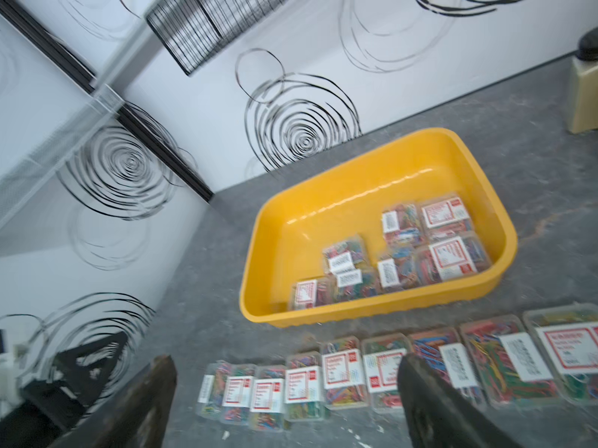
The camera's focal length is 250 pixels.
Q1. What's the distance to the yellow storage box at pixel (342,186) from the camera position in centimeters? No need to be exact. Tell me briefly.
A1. Around 47 cm.

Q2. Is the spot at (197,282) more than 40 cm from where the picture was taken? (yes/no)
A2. yes

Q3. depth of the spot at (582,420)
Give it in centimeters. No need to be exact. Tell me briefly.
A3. The camera is 21 cm from the spot at (582,420).

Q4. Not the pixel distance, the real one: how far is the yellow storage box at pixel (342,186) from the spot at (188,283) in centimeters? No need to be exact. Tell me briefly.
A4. It's about 45 cm.

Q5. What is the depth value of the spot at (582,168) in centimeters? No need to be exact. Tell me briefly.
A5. I'd say 32 cm.

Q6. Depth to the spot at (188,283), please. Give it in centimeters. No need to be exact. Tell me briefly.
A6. The spot at (188,283) sits about 63 cm away.

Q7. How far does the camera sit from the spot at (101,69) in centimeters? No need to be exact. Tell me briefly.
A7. It's about 60 cm away.

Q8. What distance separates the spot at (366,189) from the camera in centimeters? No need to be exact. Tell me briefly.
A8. About 47 cm.

